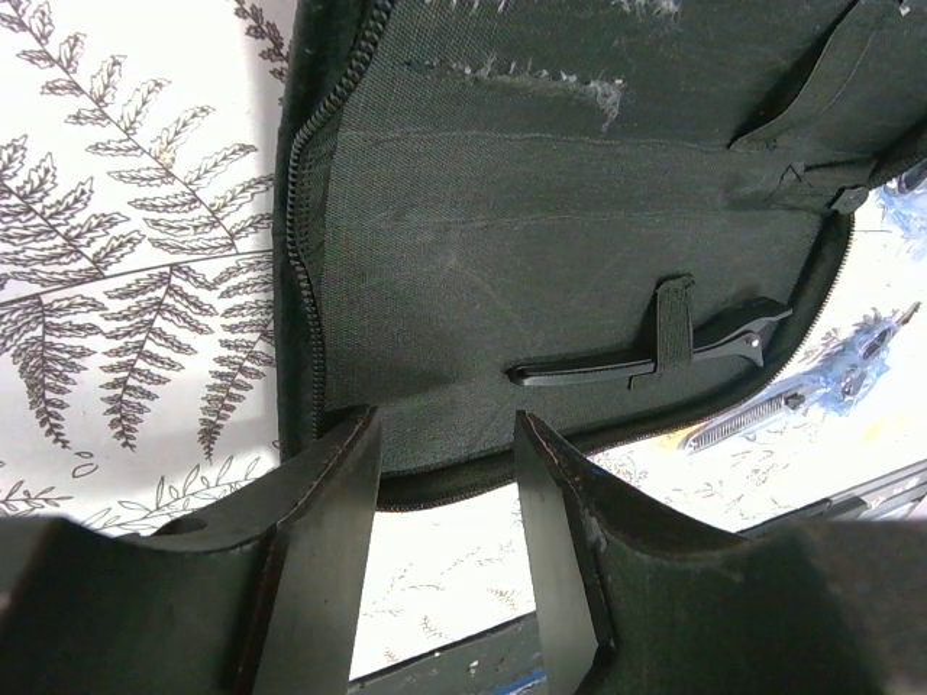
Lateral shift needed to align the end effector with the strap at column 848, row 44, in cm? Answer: 10.3 cm to the right
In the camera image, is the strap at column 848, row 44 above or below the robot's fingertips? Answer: above
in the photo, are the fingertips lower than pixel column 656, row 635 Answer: no
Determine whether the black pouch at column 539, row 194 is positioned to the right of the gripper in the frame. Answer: yes
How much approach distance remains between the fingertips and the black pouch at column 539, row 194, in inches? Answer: 1.5 in
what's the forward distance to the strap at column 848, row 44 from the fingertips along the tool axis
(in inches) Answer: 2.9 in
